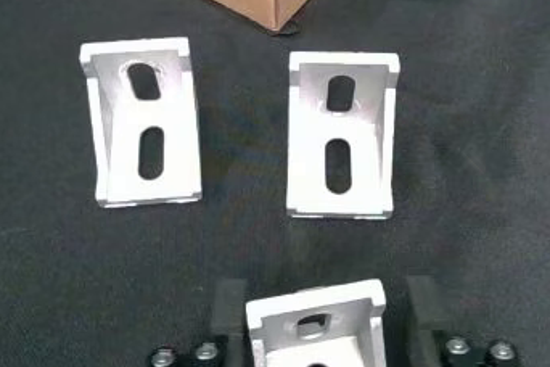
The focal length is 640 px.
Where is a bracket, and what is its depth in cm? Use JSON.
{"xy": [142, 98], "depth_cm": 24.2}
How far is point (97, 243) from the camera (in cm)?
21.0
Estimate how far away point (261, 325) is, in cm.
16.4
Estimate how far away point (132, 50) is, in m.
0.206
